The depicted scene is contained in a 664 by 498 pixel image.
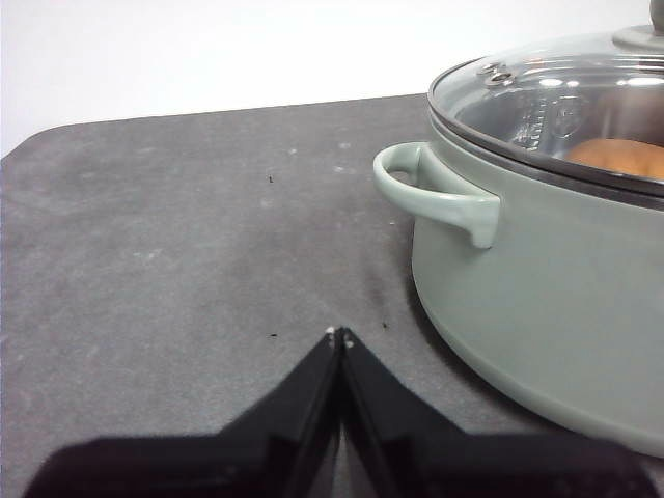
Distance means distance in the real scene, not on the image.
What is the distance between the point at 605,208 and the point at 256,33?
64.7 cm

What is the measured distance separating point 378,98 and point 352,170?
0.27 metres

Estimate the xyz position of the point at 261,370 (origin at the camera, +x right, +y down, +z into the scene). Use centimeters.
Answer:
(-4.7, 7.3, 28.6)

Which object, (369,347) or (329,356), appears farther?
(369,347)

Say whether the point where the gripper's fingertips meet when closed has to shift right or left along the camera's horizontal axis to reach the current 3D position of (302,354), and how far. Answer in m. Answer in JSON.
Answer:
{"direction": "left", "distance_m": 0.023}

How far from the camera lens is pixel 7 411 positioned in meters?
0.27

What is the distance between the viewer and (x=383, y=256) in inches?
14.89

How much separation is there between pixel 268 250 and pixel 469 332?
0.679 ft

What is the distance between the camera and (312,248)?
395 mm

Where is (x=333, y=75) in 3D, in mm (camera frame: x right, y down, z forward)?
(-10, -274, 741)

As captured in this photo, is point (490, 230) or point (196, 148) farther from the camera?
point (196, 148)

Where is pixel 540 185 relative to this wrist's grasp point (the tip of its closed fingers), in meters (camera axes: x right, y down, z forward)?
(0.075, -0.051, 0.045)

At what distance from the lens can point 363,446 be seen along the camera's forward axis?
8.9 cm

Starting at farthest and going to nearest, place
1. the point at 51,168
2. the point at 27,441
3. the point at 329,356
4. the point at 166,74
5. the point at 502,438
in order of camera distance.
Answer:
the point at 166,74
the point at 51,168
the point at 27,441
the point at 329,356
the point at 502,438

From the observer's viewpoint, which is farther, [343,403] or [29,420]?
[29,420]

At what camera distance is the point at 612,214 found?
162mm

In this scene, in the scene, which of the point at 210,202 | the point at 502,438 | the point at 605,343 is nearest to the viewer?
the point at 502,438

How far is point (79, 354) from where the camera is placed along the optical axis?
306mm

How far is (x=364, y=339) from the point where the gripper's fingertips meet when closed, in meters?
0.17

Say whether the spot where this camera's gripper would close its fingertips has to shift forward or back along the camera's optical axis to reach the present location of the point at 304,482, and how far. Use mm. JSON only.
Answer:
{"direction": "back", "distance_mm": 54}

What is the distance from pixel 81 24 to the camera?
0.66 metres

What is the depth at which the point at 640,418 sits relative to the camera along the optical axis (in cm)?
19.1

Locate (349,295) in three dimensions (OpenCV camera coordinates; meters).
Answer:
(0.007, 0.033, 0.341)

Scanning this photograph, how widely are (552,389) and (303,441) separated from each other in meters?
0.17

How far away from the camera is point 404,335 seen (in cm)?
30.3

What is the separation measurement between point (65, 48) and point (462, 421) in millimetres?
726

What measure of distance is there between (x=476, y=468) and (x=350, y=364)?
0.06 m
